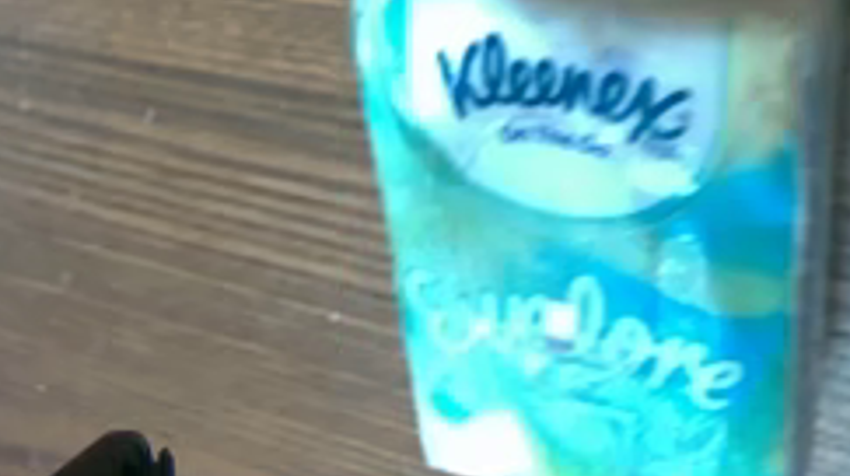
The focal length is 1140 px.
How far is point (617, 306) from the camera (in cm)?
13.1
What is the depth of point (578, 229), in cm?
12.9
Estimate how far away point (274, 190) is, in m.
0.185
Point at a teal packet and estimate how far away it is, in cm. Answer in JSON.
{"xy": [596, 57], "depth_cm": 12.0}
